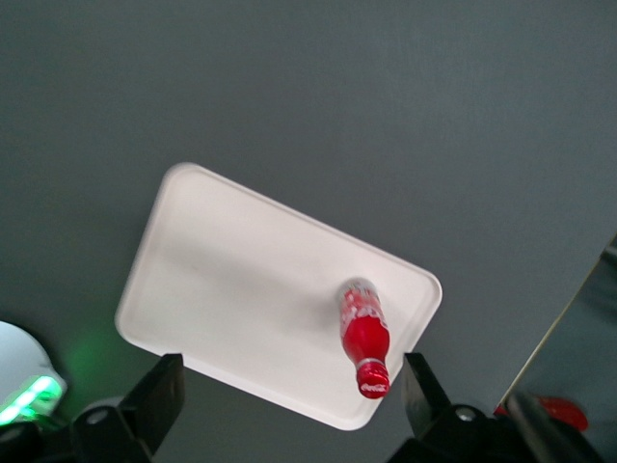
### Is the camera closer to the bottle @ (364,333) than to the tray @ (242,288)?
yes

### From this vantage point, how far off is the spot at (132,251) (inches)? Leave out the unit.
18.9

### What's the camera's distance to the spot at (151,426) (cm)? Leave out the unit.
11.3

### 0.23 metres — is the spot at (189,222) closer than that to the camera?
no

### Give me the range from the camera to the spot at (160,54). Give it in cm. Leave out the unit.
42.5

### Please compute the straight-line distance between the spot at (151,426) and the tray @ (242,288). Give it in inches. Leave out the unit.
15.0

